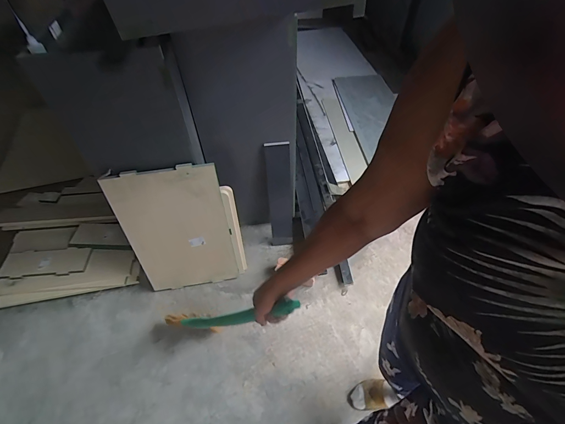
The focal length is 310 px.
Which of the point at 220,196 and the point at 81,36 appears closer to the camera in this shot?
the point at 81,36

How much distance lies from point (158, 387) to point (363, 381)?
70.3 centimetres

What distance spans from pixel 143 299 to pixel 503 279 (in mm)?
1281

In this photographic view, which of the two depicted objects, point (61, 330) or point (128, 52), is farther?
point (61, 330)

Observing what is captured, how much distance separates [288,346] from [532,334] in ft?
3.420

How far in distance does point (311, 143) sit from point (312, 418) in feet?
4.079

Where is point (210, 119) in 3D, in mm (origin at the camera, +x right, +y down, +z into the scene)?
(-241, -308, 1025)

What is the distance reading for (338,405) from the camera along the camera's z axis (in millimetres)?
1032

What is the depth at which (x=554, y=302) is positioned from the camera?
191 mm

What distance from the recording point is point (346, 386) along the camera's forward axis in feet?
3.498

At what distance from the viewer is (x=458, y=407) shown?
1.096 ft

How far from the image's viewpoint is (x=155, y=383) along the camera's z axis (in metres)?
1.065

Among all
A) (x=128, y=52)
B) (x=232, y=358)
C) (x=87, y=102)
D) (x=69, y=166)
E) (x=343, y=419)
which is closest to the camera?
(x=128, y=52)

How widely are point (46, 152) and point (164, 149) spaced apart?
2.970 feet

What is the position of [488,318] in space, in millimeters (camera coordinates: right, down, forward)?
(155, 81, 232)

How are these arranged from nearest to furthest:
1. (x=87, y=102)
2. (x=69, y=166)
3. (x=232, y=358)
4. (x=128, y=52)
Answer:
(x=128, y=52) < (x=87, y=102) < (x=232, y=358) < (x=69, y=166)

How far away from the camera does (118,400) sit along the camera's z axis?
1024 millimetres

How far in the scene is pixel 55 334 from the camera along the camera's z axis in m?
1.122

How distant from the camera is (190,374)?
108.0 cm

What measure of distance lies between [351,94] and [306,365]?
1622mm

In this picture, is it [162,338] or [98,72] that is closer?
[98,72]

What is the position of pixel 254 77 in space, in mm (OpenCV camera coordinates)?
(-87, -412, 941)

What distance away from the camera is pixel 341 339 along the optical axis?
116.6cm
